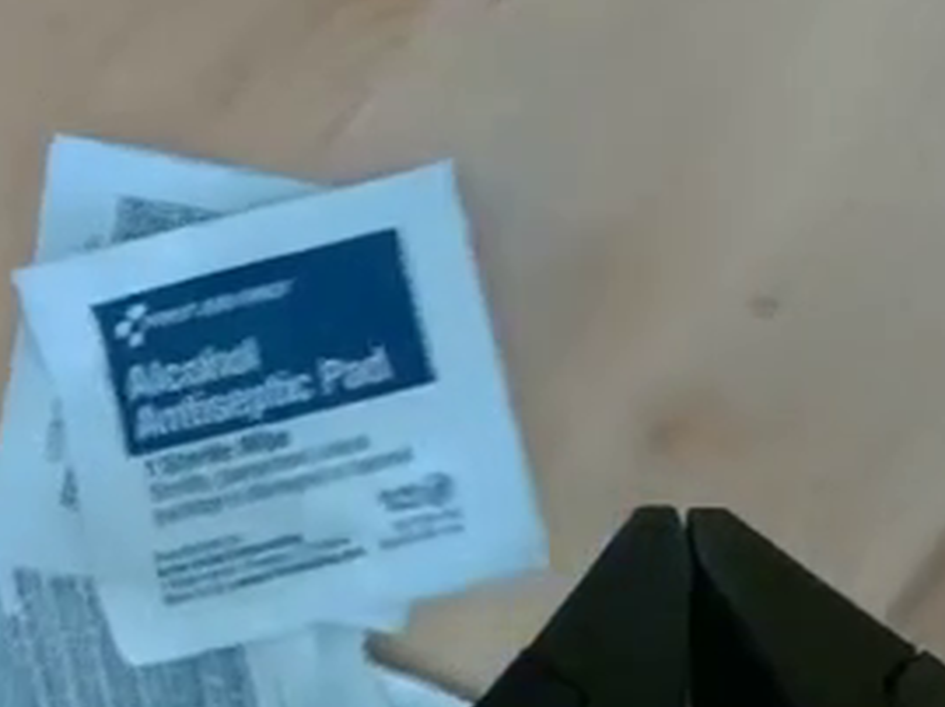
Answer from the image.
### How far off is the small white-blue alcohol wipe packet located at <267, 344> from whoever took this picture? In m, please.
approximately 0.134 m

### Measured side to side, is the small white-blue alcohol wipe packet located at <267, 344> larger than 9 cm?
no

